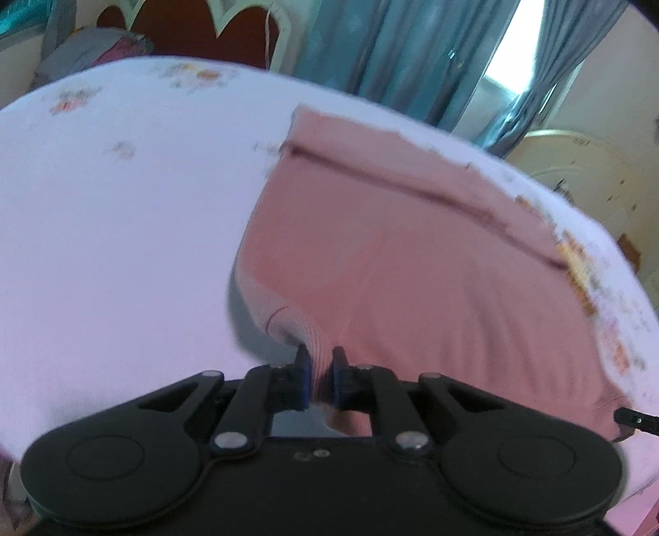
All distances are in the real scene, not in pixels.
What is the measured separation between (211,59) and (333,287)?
1708mm

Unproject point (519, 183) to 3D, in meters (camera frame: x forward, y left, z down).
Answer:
(0.618, -0.493, -0.239)

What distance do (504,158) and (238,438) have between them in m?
1.778

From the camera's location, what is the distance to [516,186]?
0.594 meters

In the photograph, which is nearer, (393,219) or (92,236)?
(92,236)

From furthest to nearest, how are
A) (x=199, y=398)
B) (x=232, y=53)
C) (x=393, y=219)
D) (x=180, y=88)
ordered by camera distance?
(x=232, y=53), (x=180, y=88), (x=393, y=219), (x=199, y=398)

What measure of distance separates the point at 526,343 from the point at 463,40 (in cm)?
148.5

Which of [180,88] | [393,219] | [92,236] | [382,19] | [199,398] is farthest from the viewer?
[382,19]

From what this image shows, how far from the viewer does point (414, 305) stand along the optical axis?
223 mm

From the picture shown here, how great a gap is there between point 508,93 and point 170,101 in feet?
5.481

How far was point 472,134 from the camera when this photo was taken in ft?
4.626

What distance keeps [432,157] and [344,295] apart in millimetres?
386

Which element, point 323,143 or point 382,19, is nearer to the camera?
point 323,143

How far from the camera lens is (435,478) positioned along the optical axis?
48mm

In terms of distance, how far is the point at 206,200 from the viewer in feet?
0.763

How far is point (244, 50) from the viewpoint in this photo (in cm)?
123.3

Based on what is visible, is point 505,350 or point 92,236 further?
point 505,350

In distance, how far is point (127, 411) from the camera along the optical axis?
62mm

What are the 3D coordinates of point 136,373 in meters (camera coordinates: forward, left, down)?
(0.137, 0.099, 0.050)

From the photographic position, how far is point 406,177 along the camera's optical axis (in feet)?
1.223

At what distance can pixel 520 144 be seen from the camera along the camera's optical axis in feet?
4.310

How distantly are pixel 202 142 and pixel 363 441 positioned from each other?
33.3 cm

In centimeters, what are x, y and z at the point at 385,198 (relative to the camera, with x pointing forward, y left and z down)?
(32.4, -7.0, -8.9)
